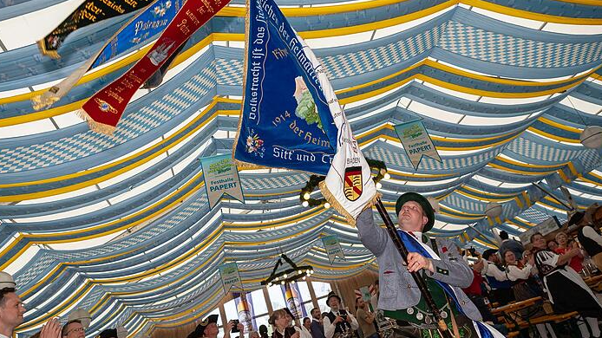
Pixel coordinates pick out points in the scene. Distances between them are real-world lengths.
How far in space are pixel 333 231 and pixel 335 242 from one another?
75 centimetres

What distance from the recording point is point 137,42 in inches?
109

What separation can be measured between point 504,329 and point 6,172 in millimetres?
5700

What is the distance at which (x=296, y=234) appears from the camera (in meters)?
14.8

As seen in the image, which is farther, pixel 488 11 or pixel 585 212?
pixel 585 212

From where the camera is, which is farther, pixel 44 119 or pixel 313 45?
pixel 313 45

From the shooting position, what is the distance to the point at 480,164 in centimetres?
1142

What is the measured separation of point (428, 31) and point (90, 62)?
5325mm

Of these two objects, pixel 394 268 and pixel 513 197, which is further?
pixel 513 197

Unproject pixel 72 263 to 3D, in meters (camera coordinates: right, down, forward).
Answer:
(-4.70, 1.95, 9.32)

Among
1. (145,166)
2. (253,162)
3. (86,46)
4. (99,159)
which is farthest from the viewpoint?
(145,166)

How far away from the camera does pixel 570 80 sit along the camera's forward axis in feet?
27.0

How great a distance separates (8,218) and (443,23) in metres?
6.84

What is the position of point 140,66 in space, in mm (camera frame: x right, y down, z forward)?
(-1030, -661, 2917)

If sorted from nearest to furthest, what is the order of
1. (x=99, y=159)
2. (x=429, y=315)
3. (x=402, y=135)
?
(x=429, y=315)
(x=99, y=159)
(x=402, y=135)

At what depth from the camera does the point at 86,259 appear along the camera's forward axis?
9206 mm

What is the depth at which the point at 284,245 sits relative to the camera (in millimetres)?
15958

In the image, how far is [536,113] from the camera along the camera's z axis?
31.7 ft

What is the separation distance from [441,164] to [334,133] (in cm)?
914

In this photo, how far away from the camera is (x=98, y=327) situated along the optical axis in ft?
46.7

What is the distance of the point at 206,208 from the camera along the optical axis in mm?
10292

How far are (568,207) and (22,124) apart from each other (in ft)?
41.5

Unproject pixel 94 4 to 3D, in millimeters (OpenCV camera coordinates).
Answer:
(-1150, -917, 2522)
